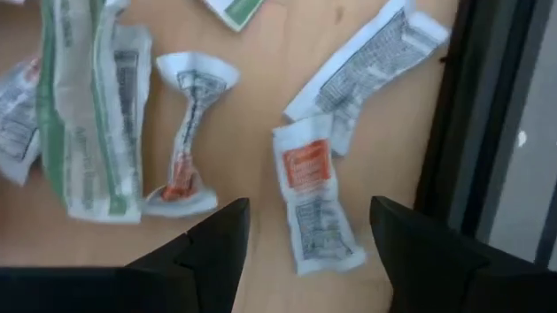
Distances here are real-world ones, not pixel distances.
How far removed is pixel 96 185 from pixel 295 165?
0.228ft

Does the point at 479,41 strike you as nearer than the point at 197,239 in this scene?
No

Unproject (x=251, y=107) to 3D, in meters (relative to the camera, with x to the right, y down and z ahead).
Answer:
(-0.010, -0.018, 0.106)

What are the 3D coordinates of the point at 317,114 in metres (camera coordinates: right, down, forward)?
(0.015, -0.016, 0.107)

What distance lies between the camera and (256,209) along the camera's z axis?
111 millimetres

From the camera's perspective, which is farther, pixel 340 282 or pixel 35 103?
pixel 340 282

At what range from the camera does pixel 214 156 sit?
107 millimetres

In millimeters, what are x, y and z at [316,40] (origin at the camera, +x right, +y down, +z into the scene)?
(14, -43, 105)

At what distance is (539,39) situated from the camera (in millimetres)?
101

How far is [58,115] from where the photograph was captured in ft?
0.305

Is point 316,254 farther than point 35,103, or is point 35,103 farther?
point 316,254

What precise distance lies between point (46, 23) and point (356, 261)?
13.4cm

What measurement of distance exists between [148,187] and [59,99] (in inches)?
1.54

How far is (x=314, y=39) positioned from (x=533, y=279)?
0.091 metres

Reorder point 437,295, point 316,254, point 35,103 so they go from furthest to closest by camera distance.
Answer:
point 316,254 > point 35,103 > point 437,295

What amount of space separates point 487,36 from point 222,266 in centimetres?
11.6

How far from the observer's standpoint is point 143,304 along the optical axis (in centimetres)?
4.0

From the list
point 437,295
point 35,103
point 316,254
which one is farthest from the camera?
point 316,254

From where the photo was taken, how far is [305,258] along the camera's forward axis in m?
0.115

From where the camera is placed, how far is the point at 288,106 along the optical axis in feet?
0.346

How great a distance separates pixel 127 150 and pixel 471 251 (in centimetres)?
10.3

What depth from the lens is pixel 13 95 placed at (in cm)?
8.8

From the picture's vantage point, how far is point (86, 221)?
10.4cm
